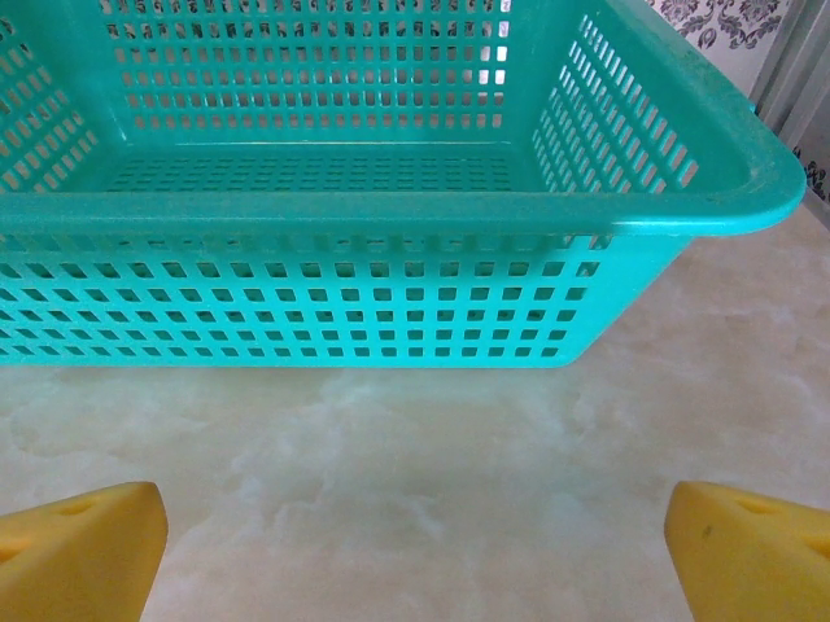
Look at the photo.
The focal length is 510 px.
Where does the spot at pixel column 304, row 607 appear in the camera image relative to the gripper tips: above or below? below
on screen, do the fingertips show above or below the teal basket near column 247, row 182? below
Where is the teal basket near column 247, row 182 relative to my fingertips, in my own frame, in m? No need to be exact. left: 0.10 / up: 0.01 / forward: 0.25
